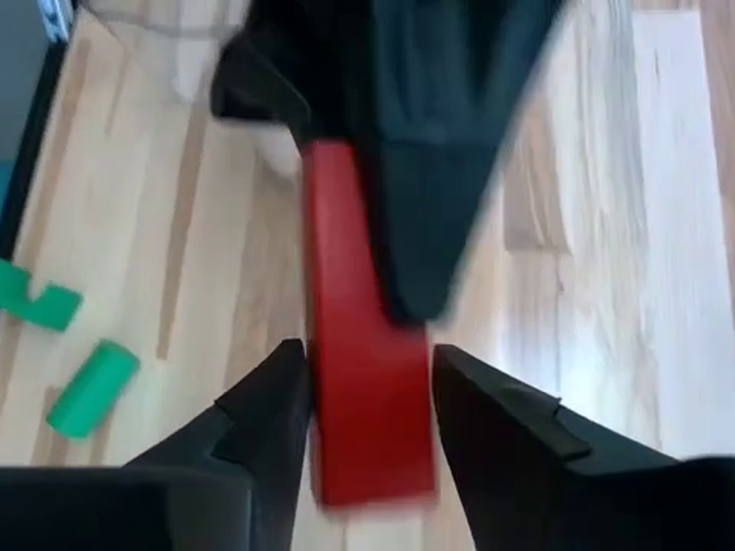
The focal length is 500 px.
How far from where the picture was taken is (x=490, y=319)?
32.2 centimetres

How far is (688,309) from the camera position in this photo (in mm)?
315

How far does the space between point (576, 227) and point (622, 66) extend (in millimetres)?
126

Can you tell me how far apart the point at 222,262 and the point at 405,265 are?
0.268m

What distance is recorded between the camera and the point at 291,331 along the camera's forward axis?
12.96 inches

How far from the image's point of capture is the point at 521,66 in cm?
10.5

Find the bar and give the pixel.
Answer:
(363,368)

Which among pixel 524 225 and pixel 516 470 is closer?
pixel 516 470

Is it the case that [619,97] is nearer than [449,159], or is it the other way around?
[449,159]

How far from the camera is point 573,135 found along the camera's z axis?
1.155ft

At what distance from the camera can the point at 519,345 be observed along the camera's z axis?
0.317 metres

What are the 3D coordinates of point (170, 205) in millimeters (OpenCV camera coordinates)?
(-147, -52, 362)

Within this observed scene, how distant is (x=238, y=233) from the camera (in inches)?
13.83

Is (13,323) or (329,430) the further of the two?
(13,323)

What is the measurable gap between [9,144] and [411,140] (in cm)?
43.3

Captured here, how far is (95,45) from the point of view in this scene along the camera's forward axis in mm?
409

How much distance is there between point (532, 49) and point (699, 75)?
32.8 cm

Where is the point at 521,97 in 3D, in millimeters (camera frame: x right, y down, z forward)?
(31, -37, 106)
